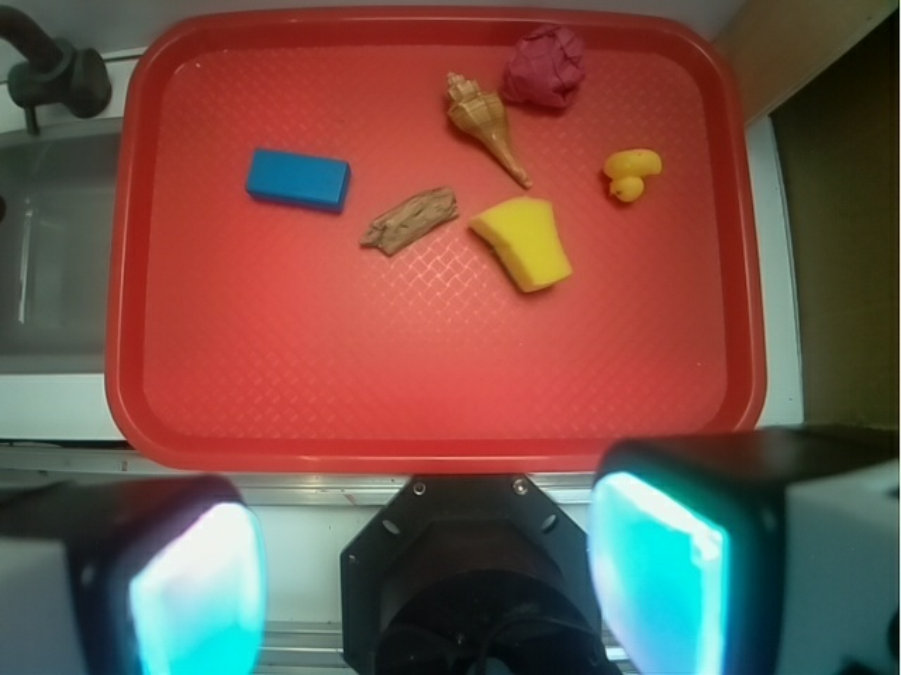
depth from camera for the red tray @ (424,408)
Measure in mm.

Its depth is about 287 millimeters.

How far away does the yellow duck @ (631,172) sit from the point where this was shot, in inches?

Estimated at 11.0 inches.

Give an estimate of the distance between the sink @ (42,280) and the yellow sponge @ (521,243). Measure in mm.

Roughly 318 millimeters in a straight line.

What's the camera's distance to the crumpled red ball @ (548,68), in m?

It's about 0.274 meters away.

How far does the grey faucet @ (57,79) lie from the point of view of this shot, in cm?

Somewhere near 27.0 centimeters.

